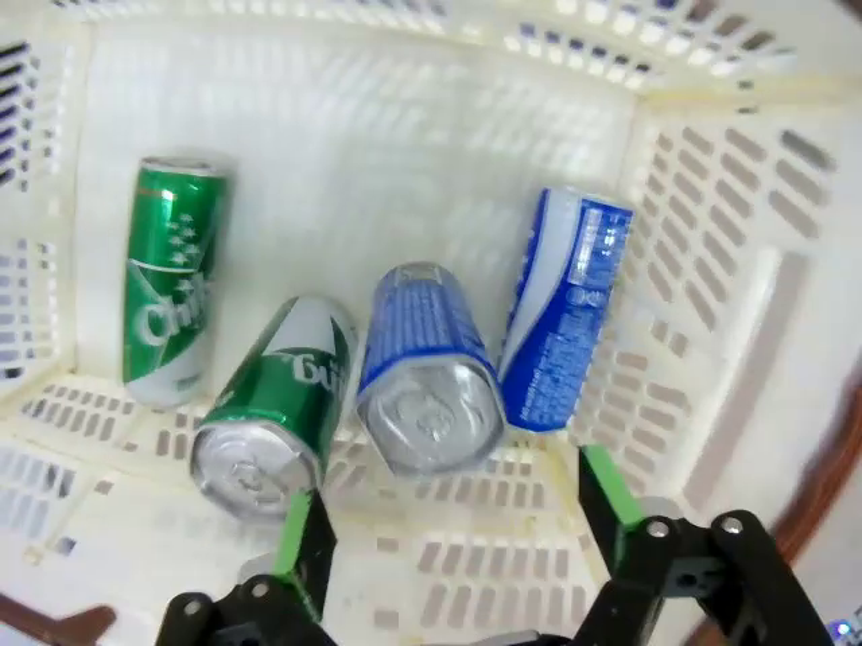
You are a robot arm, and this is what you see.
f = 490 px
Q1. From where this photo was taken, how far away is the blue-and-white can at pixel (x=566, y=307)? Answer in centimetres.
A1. approximately 24.2 cm

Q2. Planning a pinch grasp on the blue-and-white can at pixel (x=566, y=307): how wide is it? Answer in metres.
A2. approximately 0.048 m

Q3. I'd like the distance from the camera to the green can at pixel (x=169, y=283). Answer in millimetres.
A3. approximately 220 mm

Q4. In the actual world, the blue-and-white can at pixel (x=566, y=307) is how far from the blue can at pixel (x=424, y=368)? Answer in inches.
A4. approximately 4.5 in

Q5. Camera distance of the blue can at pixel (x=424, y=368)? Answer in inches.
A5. approximately 6.1 in

